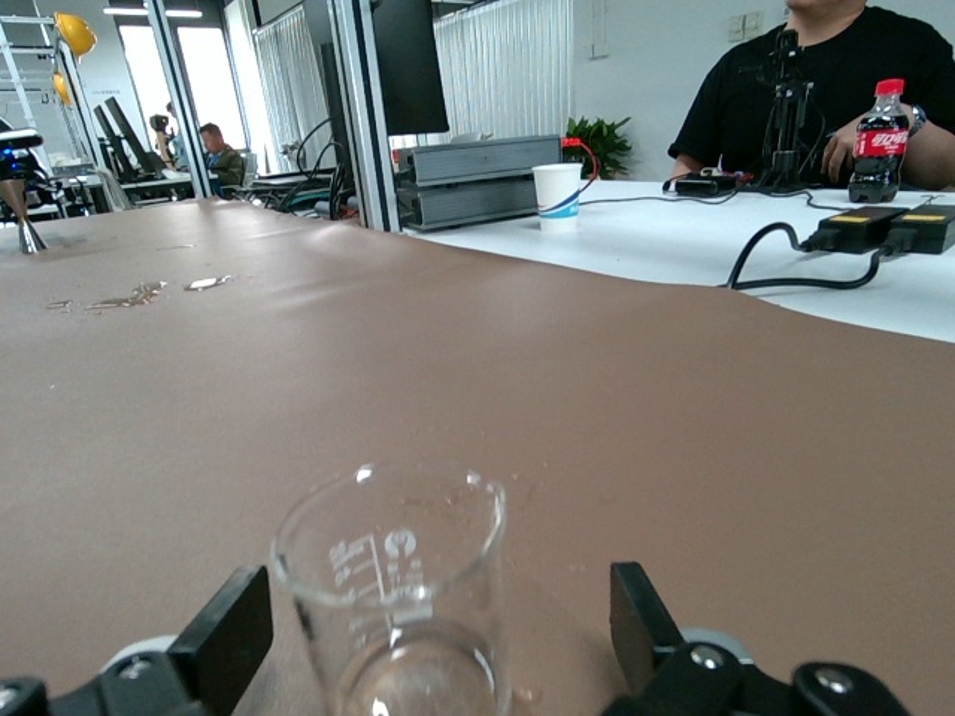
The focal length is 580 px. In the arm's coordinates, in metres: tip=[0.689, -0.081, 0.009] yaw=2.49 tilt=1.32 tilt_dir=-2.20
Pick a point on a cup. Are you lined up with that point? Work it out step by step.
Cup: pixel (385, 558)
Spot straight below the gripper: (449, 619)
Error right in the picture ≈ -0.024 m
Error up in the picture ≈ 0.030 m
Picture right, in the arm's axes = (cos(yaw), sin(yaw)) = (cos(2.49), sin(2.49)) = (-0.795, 0.606)
Picture up, in the arm's axes = (-sin(yaw), cos(yaw)) = (-0.606, -0.795)
Move = error right × picture right + error up × picture up = -0.024 × (-0.795, 0.606) + 0.030 × (-0.606, -0.795) = (0.001, -0.038) m
Target = tip + move = (0.689, -0.081) + (0.001, -0.038) = (0.690, -0.119) m
Distance to move = √(0.001² + (-0.038)²) = 0.038 m
Lined up (within 0.02 m)? 0.038 ≥ 0.02, so no
